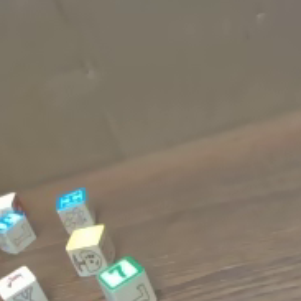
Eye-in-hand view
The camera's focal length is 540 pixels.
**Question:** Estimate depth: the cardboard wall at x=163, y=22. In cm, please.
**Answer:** approx. 57.6 centimetres

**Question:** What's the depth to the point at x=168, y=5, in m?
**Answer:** approx. 0.569 metres

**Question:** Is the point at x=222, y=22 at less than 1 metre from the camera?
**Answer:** yep

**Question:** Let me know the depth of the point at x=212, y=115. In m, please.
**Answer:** approx. 0.615 metres

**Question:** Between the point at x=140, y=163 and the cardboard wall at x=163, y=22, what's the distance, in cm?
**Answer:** approx. 15.8 centimetres

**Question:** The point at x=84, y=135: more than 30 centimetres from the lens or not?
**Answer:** yep

